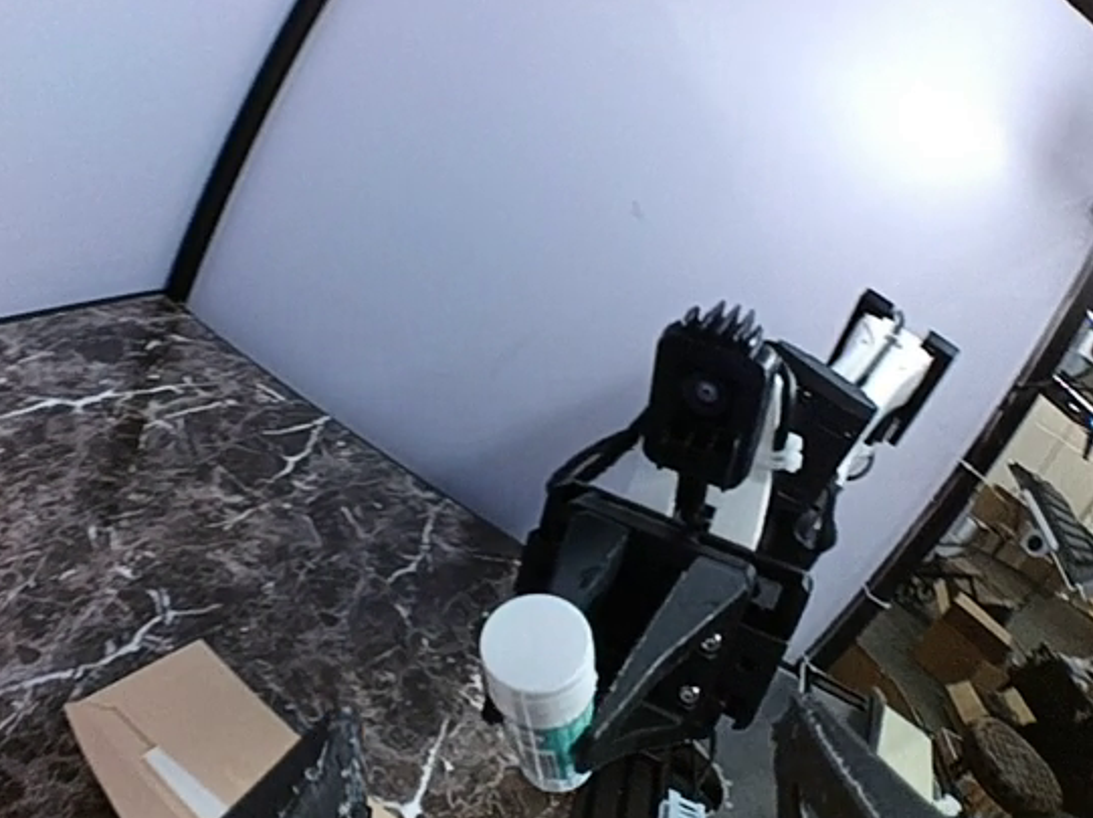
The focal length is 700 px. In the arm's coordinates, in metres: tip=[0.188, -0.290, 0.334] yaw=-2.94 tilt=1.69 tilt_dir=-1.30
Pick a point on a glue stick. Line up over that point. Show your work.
Glue stick: pixel (538, 641)
Going straight down, the gripper lands: below the image
Gap right in the image: about 0.000 m
Gap up in the image: about 0.042 m
Image right, in the arm's axes = (cos(yaw), sin(yaw)) = (cos(-2.94), sin(-2.94)) = (-0.980, -0.200)
Image up, in the arm's axes = (-sin(yaw), cos(yaw)) = (0.200, -0.980)
Move = gap right * image right + gap up * image up = 0.000 * (-0.980, -0.200) + 0.042 * (0.200, -0.980) = (0.008, -0.041) m
Target = tip + move = (0.188, -0.290) + (0.008, -0.041) = (0.196, -0.331) m
Length of the move = sqrt(0.008^2 + (-0.041)^2) = 0.042 m
Lined up before moving (within 0.02 m)? 0.042 >= 0.02, so no
